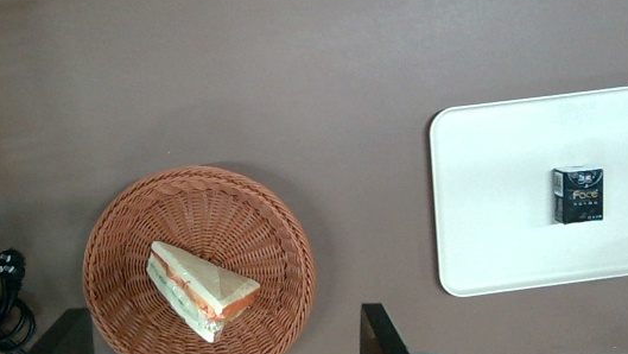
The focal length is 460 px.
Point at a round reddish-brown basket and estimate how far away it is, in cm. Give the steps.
Position in the image: (128, 225)
Edge pixels: (83, 276), (315, 276)
Span in the image = 315 - 83 = 232 px
Physical span ≈ 29.1 cm
Distance from the camera = focal length * physical span / span in the image = 460 * 29.1 / 232 = 57.7 cm
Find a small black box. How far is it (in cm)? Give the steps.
Position in the image: (577, 195)
Edge pixels: (577, 168), (577, 221)
Span in the image = 221 - 168 = 53 px
Physical span ≈ 7.2 cm
Distance from the camera = focal length * physical span / span in the image = 460 * 7.2 / 53 = 62.5 cm
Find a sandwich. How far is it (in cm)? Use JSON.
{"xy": [202, 290], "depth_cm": 52.9}
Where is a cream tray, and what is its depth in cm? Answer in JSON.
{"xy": [496, 225], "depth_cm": 63.4}
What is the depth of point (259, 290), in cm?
62.7
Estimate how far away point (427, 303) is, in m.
0.649
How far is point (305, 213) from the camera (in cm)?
62.6
